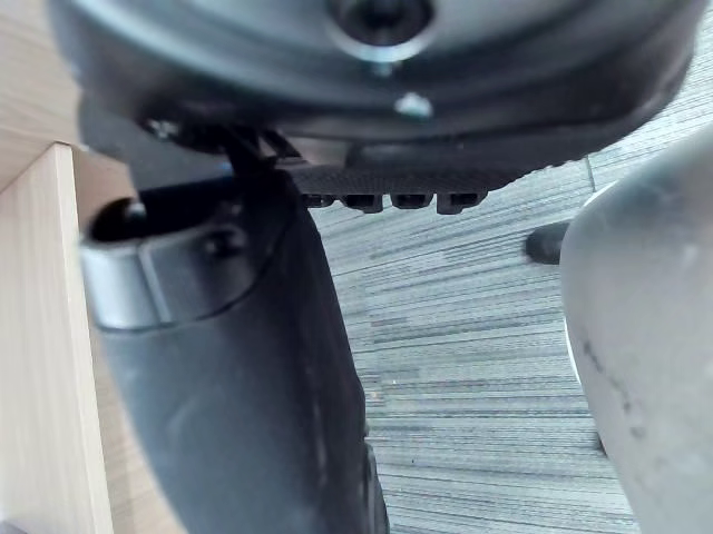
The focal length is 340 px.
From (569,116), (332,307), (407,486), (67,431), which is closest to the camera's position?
(569,116)

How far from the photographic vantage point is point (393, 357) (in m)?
0.733

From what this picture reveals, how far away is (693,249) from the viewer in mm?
123

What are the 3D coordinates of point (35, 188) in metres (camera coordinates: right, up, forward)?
(-0.412, 0.105, 0.418)

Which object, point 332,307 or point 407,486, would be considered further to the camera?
point 407,486

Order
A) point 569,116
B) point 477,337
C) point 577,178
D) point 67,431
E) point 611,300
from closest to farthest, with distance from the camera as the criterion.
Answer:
point 569,116
point 611,300
point 67,431
point 577,178
point 477,337

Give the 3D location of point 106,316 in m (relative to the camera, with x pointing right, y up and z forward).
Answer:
(-0.036, -0.006, 0.048)

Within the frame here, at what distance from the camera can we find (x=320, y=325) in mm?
65

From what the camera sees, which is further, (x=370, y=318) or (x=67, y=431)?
(x=370, y=318)

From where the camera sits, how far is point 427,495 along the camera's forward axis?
70.6 centimetres

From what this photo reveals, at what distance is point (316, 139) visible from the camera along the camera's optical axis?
55 millimetres

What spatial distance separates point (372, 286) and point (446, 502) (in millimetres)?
464

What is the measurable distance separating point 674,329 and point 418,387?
61.6cm

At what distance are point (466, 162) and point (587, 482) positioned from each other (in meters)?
0.699

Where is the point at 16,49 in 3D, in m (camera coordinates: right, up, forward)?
(-0.304, 0.196, 0.282)

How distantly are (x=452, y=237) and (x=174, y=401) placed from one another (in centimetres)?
63.9

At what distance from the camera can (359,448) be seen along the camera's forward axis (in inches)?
3.04

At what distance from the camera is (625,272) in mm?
143

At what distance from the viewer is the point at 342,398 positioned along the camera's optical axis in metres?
0.071

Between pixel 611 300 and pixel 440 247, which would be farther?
pixel 440 247

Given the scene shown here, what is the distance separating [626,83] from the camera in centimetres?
4.8

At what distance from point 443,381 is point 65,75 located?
27.80 inches

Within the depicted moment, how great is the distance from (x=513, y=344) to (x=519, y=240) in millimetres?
184
